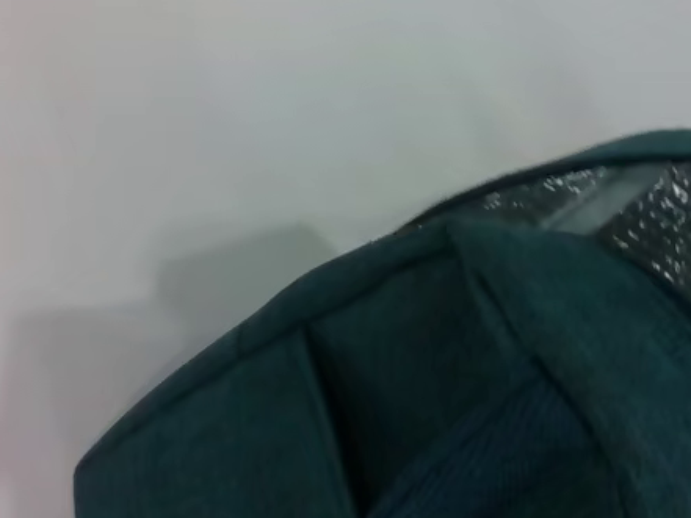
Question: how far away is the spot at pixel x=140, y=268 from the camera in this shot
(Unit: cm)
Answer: That's 35.4 centimeters.

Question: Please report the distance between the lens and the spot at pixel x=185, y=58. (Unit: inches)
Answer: That's 15.9 inches.

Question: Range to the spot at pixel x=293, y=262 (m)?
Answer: The camera is 0.383 meters from the spot at pixel x=293, y=262.

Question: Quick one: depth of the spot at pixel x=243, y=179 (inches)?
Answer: Estimated at 15.3 inches.

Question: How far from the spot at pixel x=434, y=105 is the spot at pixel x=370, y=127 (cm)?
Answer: I'd say 4.2 centimeters.

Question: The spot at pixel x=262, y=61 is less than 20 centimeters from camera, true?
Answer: No.

